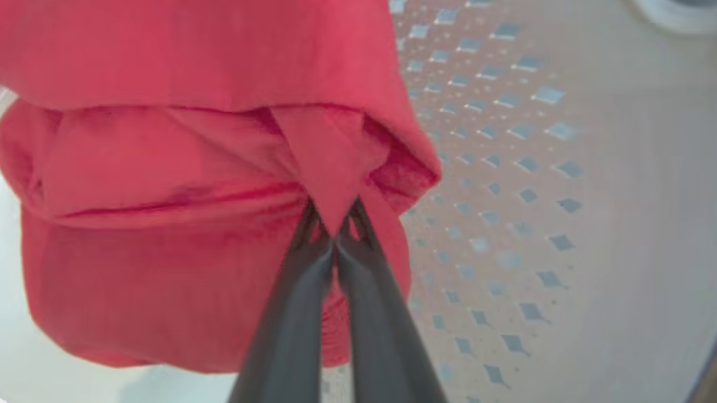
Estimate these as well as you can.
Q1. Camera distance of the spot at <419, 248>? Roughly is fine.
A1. 16 cm

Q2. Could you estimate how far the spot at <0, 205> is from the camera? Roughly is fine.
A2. 15 cm

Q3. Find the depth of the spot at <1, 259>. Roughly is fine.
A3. 15 cm

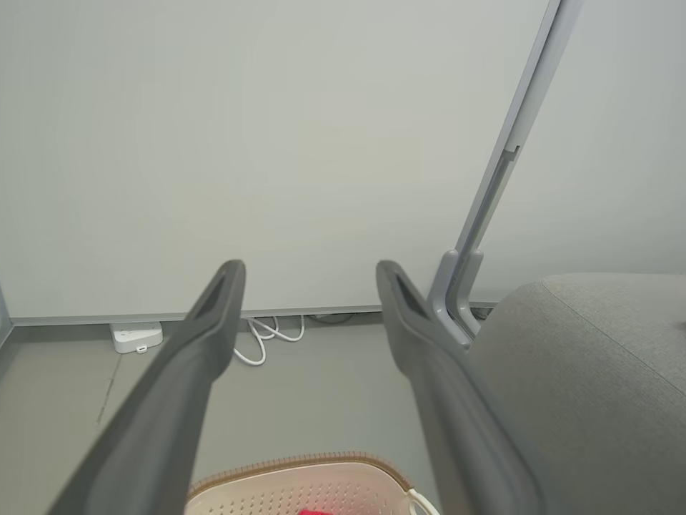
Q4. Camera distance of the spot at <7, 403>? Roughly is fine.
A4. 54 cm

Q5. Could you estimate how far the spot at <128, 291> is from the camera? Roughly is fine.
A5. 65 cm

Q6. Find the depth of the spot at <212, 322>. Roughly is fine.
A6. 8 cm

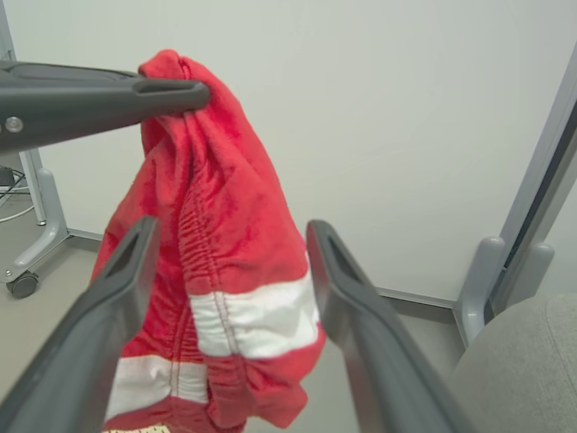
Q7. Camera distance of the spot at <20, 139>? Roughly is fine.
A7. 10 cm

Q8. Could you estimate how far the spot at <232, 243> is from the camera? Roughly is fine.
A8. 12 cm

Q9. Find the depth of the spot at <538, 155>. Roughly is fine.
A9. 62 cm

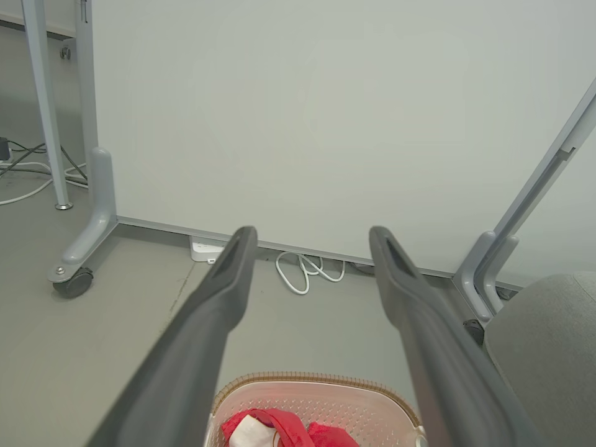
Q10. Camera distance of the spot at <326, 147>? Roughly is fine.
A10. 64 cm

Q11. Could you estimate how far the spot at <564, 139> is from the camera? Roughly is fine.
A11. 62 cm

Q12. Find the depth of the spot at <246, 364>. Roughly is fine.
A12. 60 cm

